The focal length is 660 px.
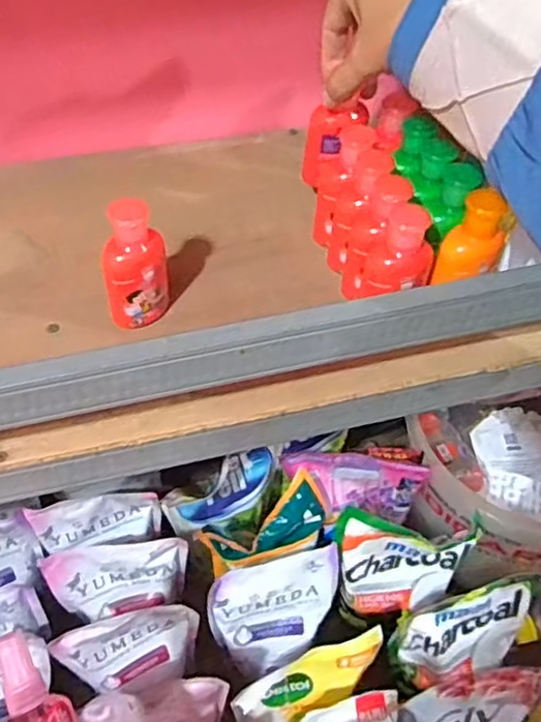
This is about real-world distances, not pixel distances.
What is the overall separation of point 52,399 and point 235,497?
15.72 inches

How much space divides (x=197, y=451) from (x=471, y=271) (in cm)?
20.7

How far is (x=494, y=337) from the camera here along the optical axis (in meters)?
0.452

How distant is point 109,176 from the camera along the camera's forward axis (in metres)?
0.549

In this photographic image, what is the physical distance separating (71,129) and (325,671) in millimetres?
517

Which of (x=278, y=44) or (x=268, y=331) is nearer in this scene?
(x=268, y=331)

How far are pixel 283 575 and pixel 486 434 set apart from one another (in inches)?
12.35

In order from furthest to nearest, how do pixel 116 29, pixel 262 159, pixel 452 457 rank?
pixel 452 457
pixel 262 159
pixel 116 29

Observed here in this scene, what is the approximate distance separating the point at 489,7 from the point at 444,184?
120 mm

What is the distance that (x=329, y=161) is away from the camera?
1.575 feet

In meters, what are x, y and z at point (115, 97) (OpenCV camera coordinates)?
(-0.130, -0.220, 0.543)

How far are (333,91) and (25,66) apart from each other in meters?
0.256

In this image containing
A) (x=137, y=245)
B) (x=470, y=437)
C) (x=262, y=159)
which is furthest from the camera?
(x=470, y=437)

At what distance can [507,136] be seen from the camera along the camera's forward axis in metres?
0.344

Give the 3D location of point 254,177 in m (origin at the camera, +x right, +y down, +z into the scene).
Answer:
(-0.014, -0.155, 0.557)

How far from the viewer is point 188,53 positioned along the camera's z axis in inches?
21.13

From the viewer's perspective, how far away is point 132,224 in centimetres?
38.9

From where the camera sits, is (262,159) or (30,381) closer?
(30,381)

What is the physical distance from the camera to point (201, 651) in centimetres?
70.6

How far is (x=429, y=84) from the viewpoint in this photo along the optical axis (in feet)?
1.209

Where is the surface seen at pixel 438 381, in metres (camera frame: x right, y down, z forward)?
(0.106, 0.013, 0.428)

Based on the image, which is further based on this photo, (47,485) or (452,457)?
(452,457)

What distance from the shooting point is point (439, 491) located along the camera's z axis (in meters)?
0.674
